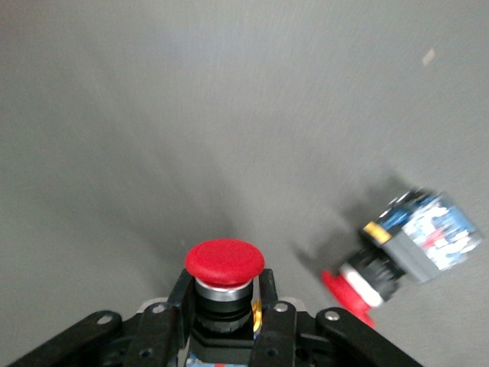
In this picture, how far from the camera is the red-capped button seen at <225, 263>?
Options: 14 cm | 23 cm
14 cm
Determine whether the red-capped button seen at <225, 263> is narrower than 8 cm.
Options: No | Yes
Yes
